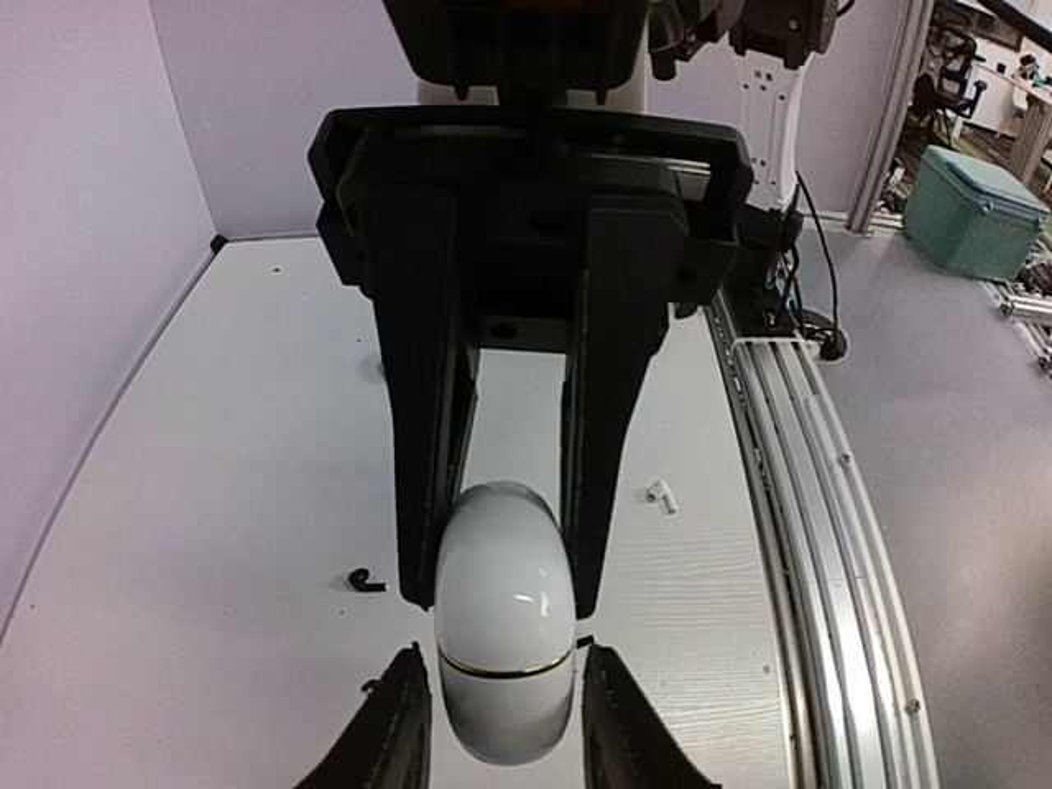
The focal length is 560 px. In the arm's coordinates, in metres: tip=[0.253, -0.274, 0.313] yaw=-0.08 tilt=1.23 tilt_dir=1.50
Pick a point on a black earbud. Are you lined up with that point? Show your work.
Black earbud: at (365, 579)
Going straight down, the gripper lands at: (508, 673)
Error right in the picture ≈ -0.131 m
Error up in the picture ≈ 0.162 m
Picture right, in the arm's axes = (cos(yaw), sin(yaw)) = (cos(-0.08), sin(-0.08)) = (0.997, -0.080)
Picture up, in the arm's axes = (-sin(yaw), cos(yaw)) = (0.080, 0.997)
Move = error right * picture right + error up * picture up = -0.131 * (0.997, -0.080) + 0.162 * (0.080, 0.997) = (-0.118, 0.172) m
Goal = tip + move = (0.253, -0.274) + (-0.118, 0.172) = (0.135, -0.102) m
Length of the move = sqrt((-0.118)^2 + 0.172^2) = 0.209 m
Lined up (within 0.02 m)? 0.209 >= 0.02, so no
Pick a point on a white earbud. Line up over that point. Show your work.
White earbud: at (661, 495)
Going straight down, the gripper lands at: (508, 673)
Error right in the picture ≈ 0.119 m
Error up in the picture ≈ 0.236 m
Picture right, in the arm's axes = (cos(yaw), sin(yaw)) = (cos(-0.08), sin(-0.08)) = (0.997, -0.080)
Picture up, in the arm's axes = (-sin(yaw), cos(yaw)) = (0.080, 0.997)
Move = error right * picture right + error up * picture up = 0.119 * (0.997, -0.080) + 0.236 * (0.080, 0.997) = (0.138, 0.226) m
Goal = tip + move = (0.253, -0.274) + (0.138, 0.226) = (0.391, -0.048) m
Length of the move = sqrt(0.138^2 + 0.226^2) = 0.265 m
Lined up already (within 0.02 m)? 0.265 >= 0.02, so no
